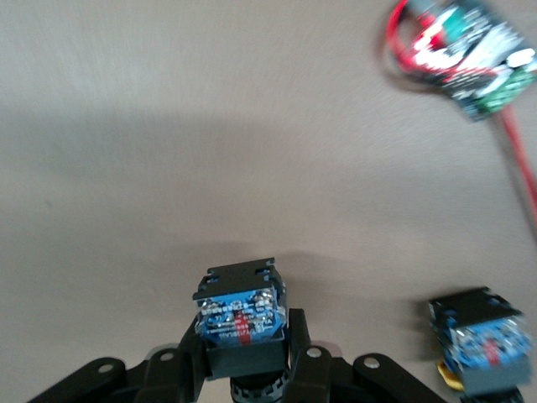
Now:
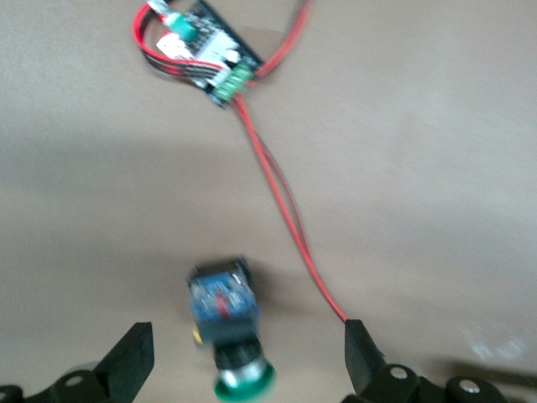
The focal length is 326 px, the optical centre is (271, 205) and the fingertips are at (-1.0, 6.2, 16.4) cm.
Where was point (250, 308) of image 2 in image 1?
[524, 355]
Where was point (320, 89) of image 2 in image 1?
out of view
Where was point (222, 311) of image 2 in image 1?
[492, 358]
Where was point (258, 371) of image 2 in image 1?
out of view
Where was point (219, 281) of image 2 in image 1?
[492, 326]
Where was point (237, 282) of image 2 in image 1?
[515, 328]
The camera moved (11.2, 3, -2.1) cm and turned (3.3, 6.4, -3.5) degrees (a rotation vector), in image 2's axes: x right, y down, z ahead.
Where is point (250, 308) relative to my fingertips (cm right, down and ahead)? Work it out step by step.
Same point in image 1: (524, 355)
Lens distortion: small
With the camera's turn undone = (524, 355) rotated by (-3.3, -6.4, 3.5) degrees = (467, 380)
Parallax in x = 467 − 250 = 217 px
Pixels from centre = 467 − 271 = 196 px
Depth = (focal length × move right − pixels from centre × move ahead) ÷ parallax = (326 × 11.2 − 196 × (-2.1)) ÷ 217 = (3651.2 − (-411.6)) ÷ 217 = 4062.8 ÷ 217 = 18.7 cm
Right of the camera = (x − centre x) × depth ÷ focal length = (250 − 271) × 18.7 ÷ 326 = -1.2 cm
Down from the camera = (y − centre y) × depth ÷ focal length = (308 − 205) × 18.7 ÷ 326 = 5.9 cm
Offset = (right, down, depth) − fingertips = (-1.2, 5.9, 18.7) − (-1.0, 6.2, 16.4) = (-0.2, -0.3, 2.3) cm
Between the fingers? no
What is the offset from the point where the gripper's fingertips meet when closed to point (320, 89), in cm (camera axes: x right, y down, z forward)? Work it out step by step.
Same point in image 1: out of view, so can't triangulate
Depth by eye ≈ 19.1 cm
Right of the camera = (x − centre x) × depth ÷ focal length = (320 − 271) × 19.1 ÷ 326 = 2.9 cm
Down from the camera = (y − centre y) × depth ÷ focal length = (89 − 205) × 19.1 ÷ 326 = -6.8 cm
Offset = (right, down, depth) − fingertips = (2.9, -6.8, 19.1) − (-1.0, 6.2, 16.4) = (3.9, -13.0, 2.7) cm
Between the fingers? no
